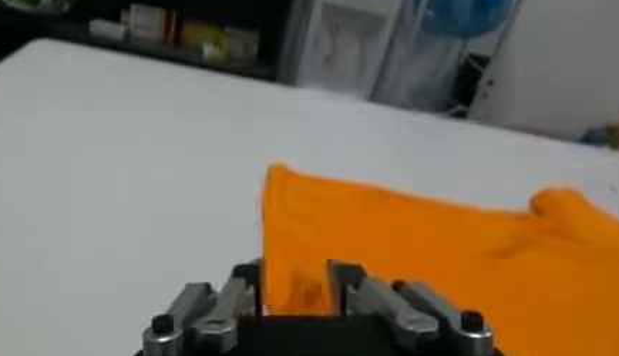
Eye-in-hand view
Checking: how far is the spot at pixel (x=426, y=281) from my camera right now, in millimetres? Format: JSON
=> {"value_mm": 403}
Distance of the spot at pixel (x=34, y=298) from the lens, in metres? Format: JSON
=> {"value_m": 0.289}
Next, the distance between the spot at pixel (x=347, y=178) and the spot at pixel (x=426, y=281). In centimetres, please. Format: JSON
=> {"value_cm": 15.9}
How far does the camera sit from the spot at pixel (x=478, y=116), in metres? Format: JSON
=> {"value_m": 2.251}
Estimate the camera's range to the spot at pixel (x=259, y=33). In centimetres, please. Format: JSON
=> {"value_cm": 187.9}
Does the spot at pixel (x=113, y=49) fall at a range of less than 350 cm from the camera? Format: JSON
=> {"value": true}
